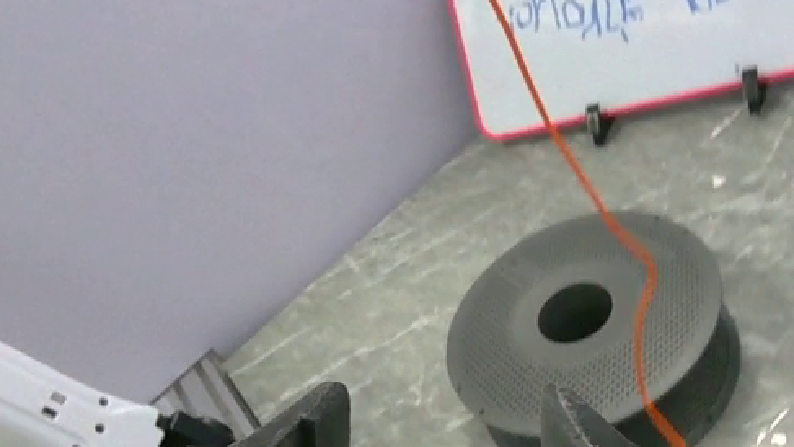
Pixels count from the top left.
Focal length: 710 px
Question: if the hand moves 10cm straight ahead, does it still fall short of the dark grey two-disc spool
Answer in JSON.
Answer: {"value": true}

Question: Which way to the dark grey two-disc spool from the tool tip, left or right? Answer in JSON.
Answer: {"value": "right"}

